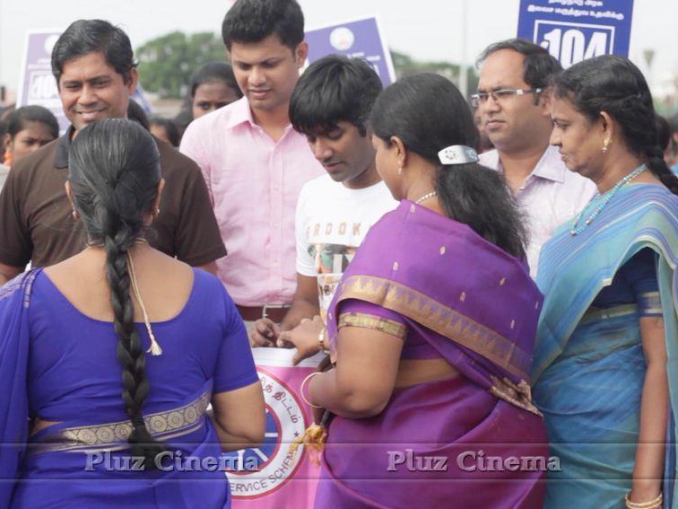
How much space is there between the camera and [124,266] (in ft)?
7.42

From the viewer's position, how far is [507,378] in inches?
109

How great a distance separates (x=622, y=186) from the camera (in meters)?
3.02

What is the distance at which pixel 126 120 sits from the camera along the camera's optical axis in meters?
2.41

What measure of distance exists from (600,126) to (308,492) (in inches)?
62.4

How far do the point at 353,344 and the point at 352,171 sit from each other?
1.17 metres

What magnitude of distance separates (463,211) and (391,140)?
0.27 m

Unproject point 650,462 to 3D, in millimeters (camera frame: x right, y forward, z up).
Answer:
(839, 2875, -561)

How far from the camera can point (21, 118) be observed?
6.78 m

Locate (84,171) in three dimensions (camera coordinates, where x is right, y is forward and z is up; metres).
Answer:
(-0.56, 2.31, 0.18)

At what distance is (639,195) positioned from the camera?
2955 mm

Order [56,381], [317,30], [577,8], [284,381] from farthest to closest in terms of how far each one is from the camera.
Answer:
1. [317,30]
2. [577,8]
3. [284,381]
4. [56,381]

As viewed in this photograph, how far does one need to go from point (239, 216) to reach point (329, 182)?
56 centimetres

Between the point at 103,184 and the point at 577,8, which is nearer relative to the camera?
the point at 103,184

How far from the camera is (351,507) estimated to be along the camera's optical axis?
273cm

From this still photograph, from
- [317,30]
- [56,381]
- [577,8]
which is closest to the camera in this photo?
[56,381]

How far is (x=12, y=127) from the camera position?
6827mm

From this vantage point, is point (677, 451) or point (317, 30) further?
point (317, 30)

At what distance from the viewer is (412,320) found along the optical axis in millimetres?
2625

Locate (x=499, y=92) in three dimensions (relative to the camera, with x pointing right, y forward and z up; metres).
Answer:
(0.60, 4.01, 0.61)

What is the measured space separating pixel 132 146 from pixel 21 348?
505 mm

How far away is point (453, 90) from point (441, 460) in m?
0.97

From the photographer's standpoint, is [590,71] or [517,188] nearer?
[590,71]
